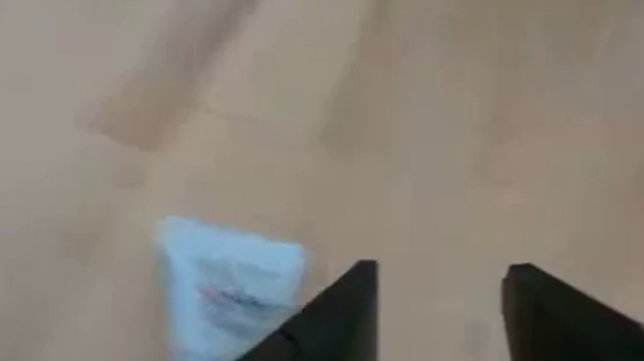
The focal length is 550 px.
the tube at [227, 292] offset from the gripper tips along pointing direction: 4.2 centimeters
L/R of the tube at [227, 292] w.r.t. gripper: Left
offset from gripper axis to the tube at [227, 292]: Left by 5.6 centimeters, down by 2.8 centimeters
